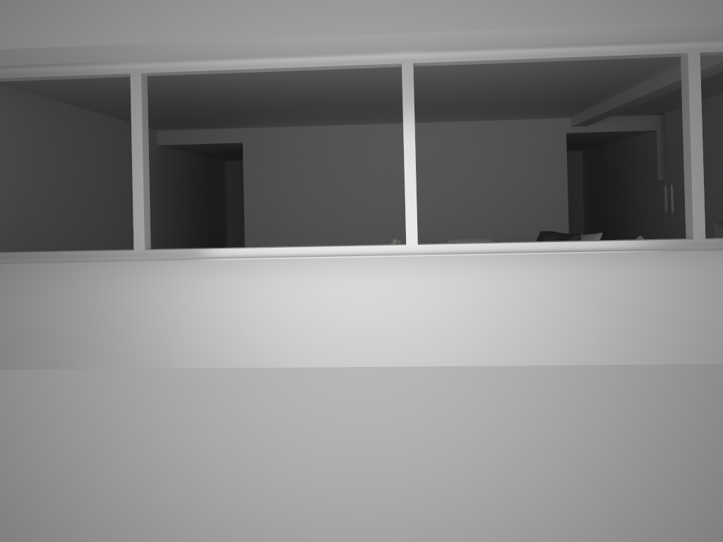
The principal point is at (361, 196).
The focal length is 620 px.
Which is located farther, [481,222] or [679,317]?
[481,222]

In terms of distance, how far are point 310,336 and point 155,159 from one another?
639 centimetres

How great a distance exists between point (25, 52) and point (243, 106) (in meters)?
3.33

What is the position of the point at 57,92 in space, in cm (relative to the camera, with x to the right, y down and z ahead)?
(-326, -112, 668)

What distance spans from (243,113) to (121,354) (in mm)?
4490

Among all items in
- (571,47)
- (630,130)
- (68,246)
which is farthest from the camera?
(630,130)

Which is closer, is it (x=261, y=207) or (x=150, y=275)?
(x=150, y=275)

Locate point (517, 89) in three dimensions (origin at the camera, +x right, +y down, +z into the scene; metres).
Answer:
(1.80, -1.24, 7.17)

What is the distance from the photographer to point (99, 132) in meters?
8.21

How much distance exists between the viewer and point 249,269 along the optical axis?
4.72m

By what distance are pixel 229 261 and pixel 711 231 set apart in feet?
21.5

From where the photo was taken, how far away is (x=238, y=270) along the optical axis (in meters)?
4.73

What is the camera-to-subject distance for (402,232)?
1002 cm

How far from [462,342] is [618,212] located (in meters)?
8.10

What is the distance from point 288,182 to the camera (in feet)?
33.2

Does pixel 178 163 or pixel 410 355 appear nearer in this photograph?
pixel 410 355

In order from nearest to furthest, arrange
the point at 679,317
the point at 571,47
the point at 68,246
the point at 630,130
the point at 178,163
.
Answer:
the point at 571,47, the point at 679,317, the point at 68,246, the point at 630,130, the point at 178,163

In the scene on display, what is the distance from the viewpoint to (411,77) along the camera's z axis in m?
4.35

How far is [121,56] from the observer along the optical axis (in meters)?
4.80

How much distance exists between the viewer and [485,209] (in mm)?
9935

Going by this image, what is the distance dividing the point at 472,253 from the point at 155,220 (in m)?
7.12

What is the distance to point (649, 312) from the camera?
179 inches

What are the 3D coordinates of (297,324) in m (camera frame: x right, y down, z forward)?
(-0.48, 0.97, 4.70)
